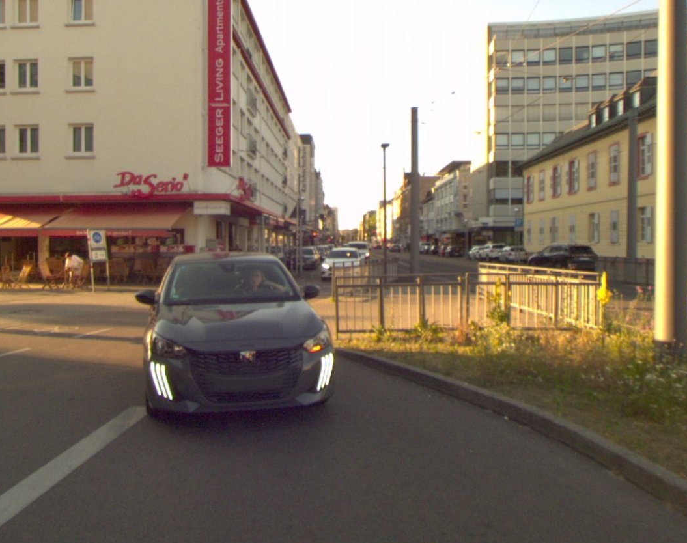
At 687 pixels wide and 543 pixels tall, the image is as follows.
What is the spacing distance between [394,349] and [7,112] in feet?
76.2

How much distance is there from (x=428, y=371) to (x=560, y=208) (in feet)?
147

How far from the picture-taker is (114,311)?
560 inches

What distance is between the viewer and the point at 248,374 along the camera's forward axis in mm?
4750

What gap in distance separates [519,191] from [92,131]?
55.5 metres

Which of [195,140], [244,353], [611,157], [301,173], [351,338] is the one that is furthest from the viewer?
[301,173]

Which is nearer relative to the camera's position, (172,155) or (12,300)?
(12,300)

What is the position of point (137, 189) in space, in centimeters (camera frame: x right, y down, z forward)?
(-890, -346, 2426)

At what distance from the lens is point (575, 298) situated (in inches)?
354

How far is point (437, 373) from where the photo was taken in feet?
23.4

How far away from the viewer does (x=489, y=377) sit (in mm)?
6306

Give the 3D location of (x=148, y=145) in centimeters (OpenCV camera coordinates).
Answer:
(-837, -530, 2417)

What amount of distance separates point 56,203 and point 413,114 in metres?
14.8

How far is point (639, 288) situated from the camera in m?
20.9

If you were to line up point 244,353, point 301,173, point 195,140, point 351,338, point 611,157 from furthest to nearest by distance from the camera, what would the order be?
point 301,173, point 611,157, point 195,140, point 351,338, point 244,353

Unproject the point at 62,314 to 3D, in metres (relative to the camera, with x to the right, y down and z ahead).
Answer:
(-6.81, 1.03, 13.69)

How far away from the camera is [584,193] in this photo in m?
43.8

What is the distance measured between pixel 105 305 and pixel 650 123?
31356 millimetres

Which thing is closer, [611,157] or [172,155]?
[172,155]

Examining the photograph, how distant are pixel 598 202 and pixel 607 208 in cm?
147

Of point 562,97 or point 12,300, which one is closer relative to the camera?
point 12,300

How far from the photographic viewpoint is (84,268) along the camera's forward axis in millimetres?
20206

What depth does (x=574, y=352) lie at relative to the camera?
7.68 meters
